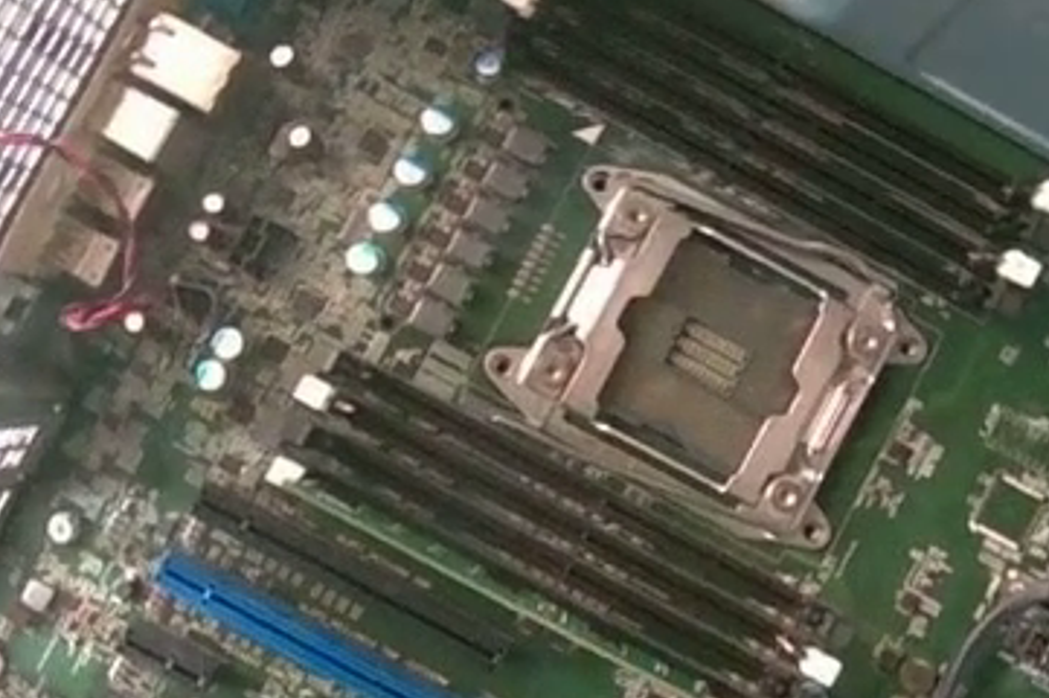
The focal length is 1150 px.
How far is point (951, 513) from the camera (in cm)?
31.0
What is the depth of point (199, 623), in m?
0.304
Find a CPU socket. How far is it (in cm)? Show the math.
Location: (713, 347)
Edge pixels: (571, 280), (852, 421)
Size in the image = sqrt((852 - 571)**2 + (421 - 280)**2) = 314 px
Physical size ~ 8.3 cm
Depth = focal length * physical size / size in the image = 1150 * 8.3 / 314 = 30.4 cm
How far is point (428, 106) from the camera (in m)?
0.307
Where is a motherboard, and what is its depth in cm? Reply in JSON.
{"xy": [608, 376], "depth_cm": 30.5}
